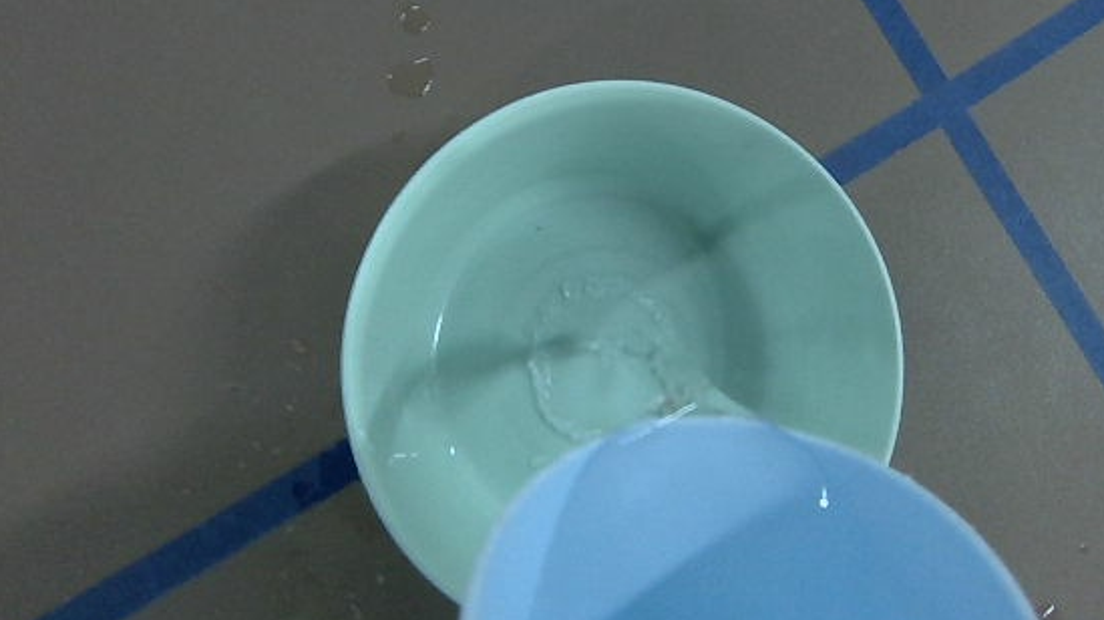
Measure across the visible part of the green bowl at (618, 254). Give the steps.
True size ≈ 11.7 cm
Edge pixels: (344, 396), (864, 228)
Size in the image = √((864 - 344)² + (396 - 228)²) = 546 px
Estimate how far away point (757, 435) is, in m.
0.16
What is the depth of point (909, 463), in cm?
24.9
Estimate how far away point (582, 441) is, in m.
0.23
